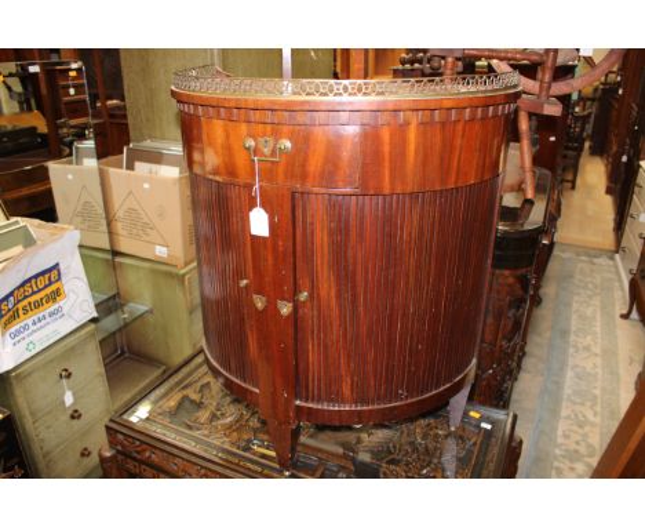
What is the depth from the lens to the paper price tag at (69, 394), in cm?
174.5
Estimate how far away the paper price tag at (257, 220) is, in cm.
80.4
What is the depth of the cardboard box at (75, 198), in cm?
216.2
